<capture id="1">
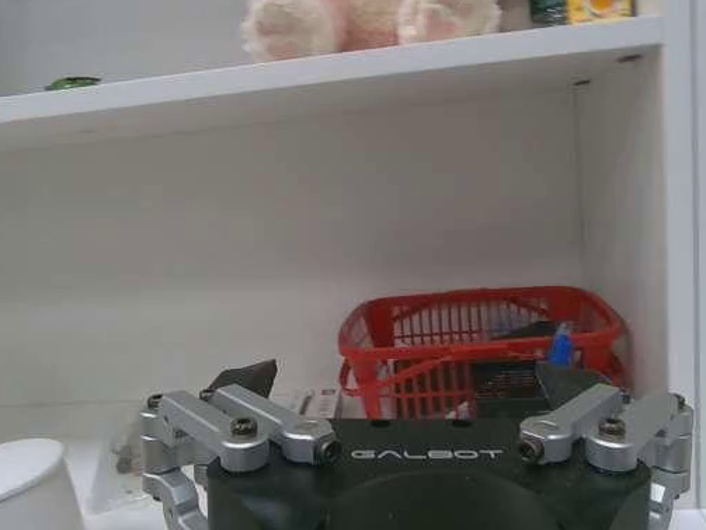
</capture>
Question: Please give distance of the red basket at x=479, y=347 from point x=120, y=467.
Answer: Approximately 36 cm.

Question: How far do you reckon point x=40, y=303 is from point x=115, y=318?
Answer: Approximately 10 cm.

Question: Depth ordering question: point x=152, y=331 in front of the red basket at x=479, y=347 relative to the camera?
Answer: No.

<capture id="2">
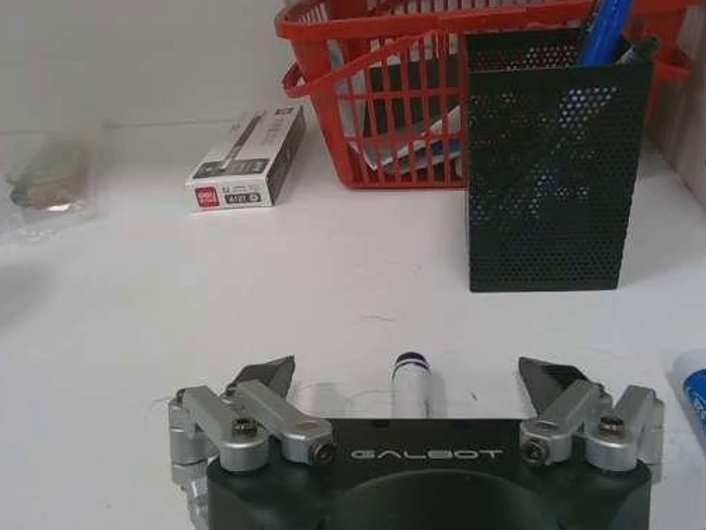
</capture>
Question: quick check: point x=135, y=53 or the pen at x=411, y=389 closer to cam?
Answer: The pen at x=411, y=389.

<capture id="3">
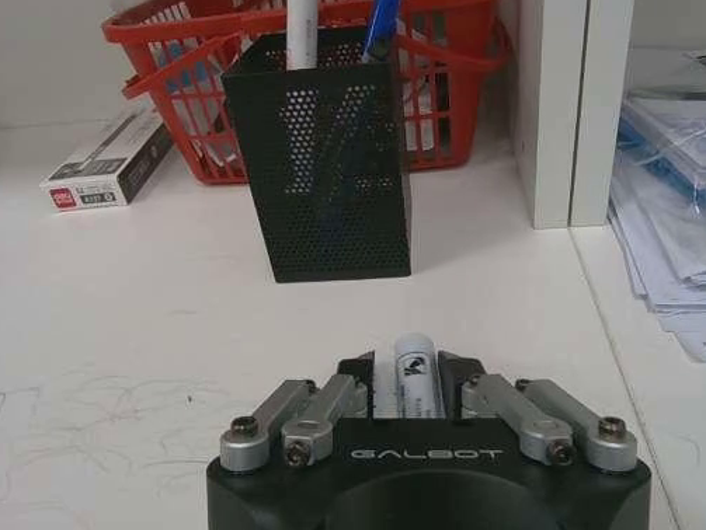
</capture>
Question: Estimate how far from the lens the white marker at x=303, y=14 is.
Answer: Approximately 26 cm.

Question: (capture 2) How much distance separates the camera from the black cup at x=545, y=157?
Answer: Approximately 23 cm.

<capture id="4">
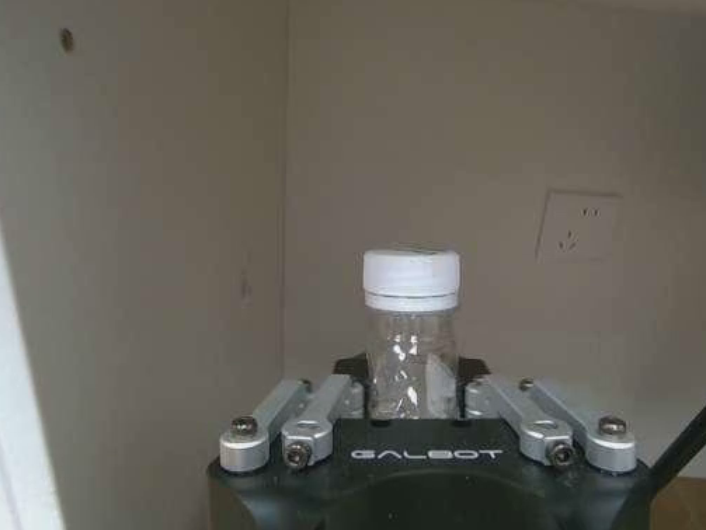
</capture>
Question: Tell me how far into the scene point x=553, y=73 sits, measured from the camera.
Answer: Approximately 49 cm.

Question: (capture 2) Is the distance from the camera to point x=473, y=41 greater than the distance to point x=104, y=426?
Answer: Yes.

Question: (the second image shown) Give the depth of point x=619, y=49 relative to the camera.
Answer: Approximately 24 cm.

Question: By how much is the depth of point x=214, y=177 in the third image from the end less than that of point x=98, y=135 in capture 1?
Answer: 19 cm.

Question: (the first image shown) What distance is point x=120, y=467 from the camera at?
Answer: Approximately 53 cm.

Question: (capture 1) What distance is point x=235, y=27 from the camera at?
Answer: Approximately 60 cm.

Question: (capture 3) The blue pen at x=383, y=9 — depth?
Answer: Approximately 25 cm.

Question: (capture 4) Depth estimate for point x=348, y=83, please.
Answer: Approximately 50 cm.

